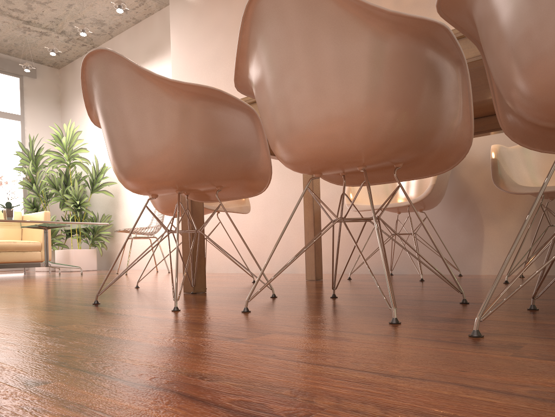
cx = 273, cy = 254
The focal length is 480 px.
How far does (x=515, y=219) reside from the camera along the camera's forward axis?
2.88 meters

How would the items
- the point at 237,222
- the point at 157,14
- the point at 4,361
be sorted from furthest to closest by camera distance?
the point at 157,14 > the point at 237,222 > the point at 4,361

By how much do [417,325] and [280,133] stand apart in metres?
0.64

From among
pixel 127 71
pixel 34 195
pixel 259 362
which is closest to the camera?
pixel 259 362

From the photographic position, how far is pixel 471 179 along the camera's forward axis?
3.05 meters

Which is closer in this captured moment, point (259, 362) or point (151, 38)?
point (259, 362)

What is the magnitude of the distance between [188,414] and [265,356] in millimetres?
293

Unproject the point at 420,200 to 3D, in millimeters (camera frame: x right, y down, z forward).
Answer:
(801, -296, 2610)

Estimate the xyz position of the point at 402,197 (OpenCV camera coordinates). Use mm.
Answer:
(855, -383, 3185)

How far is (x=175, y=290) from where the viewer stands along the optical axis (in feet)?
5.03

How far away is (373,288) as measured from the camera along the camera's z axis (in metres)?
2.21

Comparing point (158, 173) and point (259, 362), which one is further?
point (158, 173)

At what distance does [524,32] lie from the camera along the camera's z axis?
2.86ft

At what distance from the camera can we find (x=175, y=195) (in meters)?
2.59

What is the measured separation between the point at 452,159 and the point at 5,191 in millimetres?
7640

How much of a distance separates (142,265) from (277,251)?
10.3 feet

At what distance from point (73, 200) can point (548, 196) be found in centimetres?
588

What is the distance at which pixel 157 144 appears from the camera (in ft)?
5.22

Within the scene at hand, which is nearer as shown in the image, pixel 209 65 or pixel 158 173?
pixel 158 173

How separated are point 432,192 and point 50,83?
7.45 m

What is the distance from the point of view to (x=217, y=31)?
14.9ft

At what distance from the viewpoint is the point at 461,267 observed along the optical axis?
10.2 feet

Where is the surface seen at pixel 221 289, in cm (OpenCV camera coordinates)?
(-26, 17, 242)
